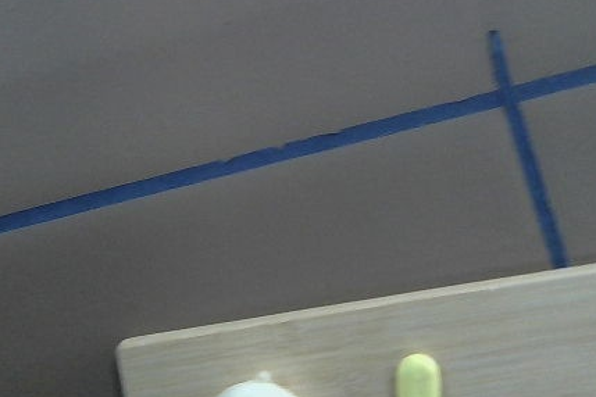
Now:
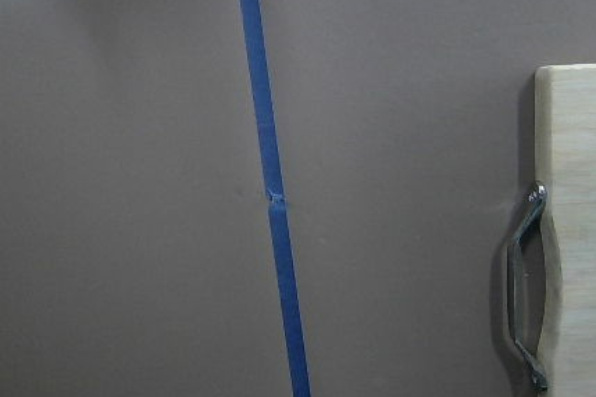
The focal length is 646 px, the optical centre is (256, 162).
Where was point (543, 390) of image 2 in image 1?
out of view
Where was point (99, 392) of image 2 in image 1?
out of view
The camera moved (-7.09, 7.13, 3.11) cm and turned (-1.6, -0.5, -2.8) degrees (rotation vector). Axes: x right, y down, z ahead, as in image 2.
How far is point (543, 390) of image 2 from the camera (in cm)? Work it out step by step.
Match in image 1: out of view, so can't triangulate
Depth by eye ≈ 35.6 cm
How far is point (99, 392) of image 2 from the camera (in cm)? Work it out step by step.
Match in image 1: out of view, so can't triangulate
Depth by eye ≈ 36.3 cm
